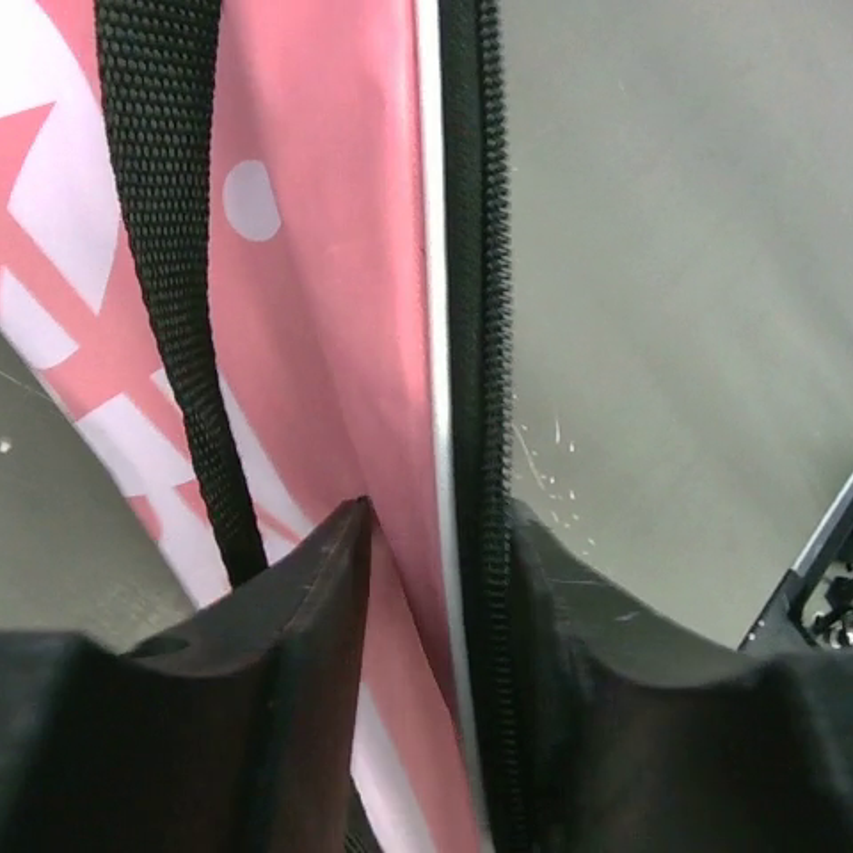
### In which direction and by how much should the end effector translate sideways to align with the black zip at 473,89? I need it in m.
right by 0.005

### Give me the depth of the black zip at 473,89. I need it in m. Number only.
0.099

